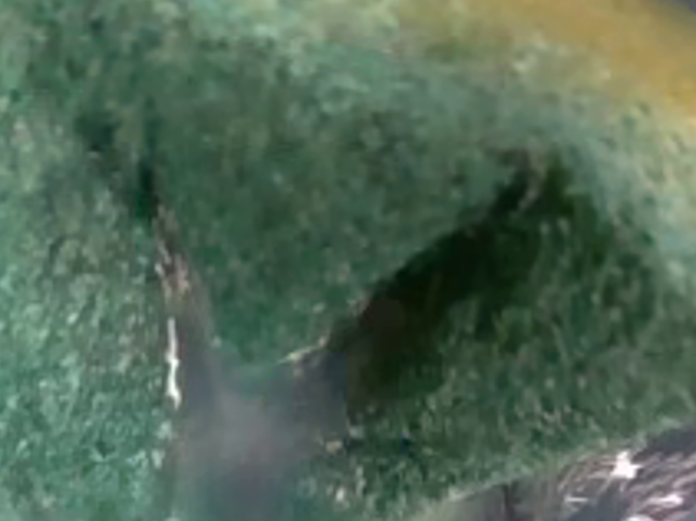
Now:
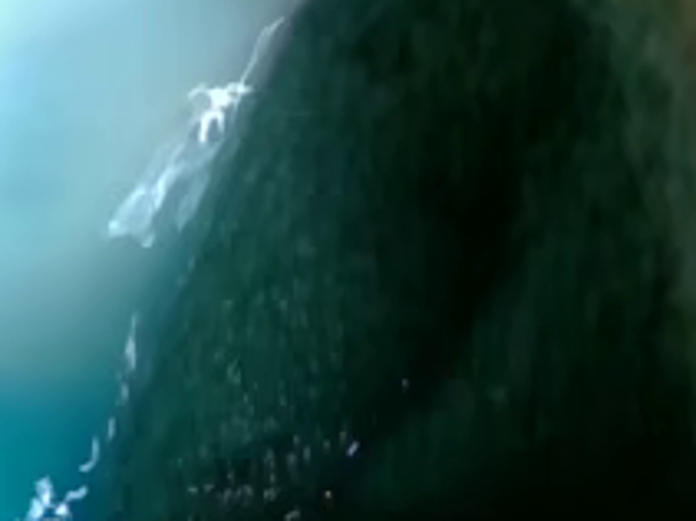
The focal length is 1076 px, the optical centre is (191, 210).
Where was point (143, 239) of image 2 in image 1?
out of view
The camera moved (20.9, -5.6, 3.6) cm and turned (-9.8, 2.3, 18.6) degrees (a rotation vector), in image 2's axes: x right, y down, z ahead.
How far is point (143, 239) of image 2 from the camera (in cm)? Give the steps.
In image 1: out of view, so can't triangulate
Depth ≈ 11.3 cm
